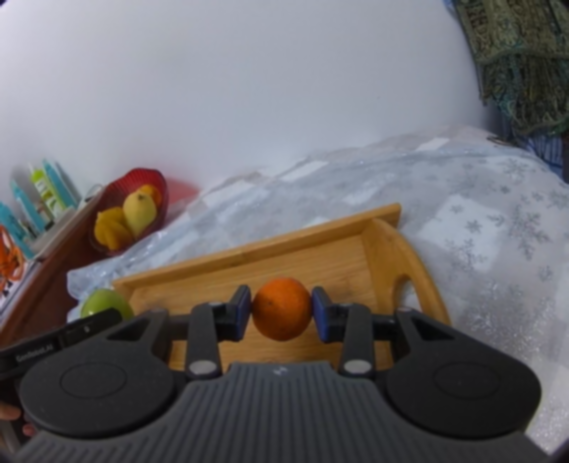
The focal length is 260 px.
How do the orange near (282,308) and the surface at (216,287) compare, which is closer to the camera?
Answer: the orange near (282,308)
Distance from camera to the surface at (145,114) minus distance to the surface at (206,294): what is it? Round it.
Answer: roughly 26 cm
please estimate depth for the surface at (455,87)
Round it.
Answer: roughly 40 cm
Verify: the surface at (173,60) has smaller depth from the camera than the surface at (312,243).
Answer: no
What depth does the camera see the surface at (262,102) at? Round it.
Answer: roughly 49 cm
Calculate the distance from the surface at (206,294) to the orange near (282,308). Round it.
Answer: roughly 15 cm
